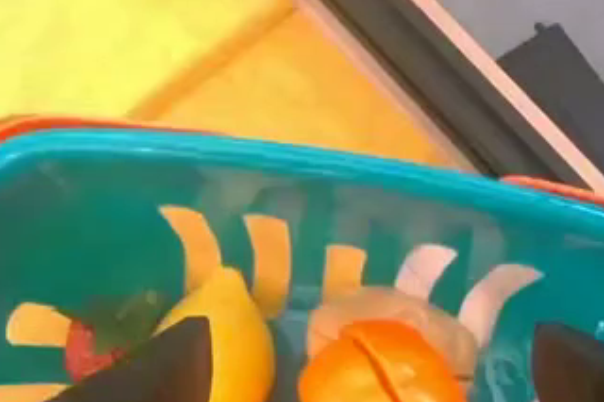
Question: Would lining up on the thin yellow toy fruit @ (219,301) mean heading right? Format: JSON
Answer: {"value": false}

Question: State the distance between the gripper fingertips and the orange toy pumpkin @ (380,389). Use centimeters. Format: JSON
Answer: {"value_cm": 5.1}

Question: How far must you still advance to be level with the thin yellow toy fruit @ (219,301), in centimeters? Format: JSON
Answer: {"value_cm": 8.9}

